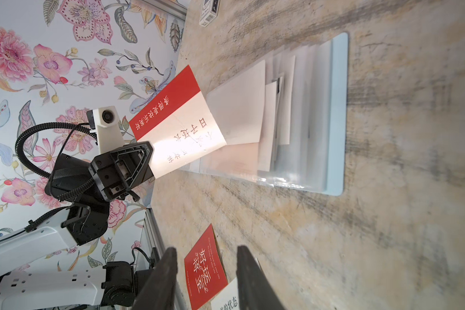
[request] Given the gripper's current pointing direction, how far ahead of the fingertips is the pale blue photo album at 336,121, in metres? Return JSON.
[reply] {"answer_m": 0.110}
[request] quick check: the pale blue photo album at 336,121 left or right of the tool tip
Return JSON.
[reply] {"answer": "right"}
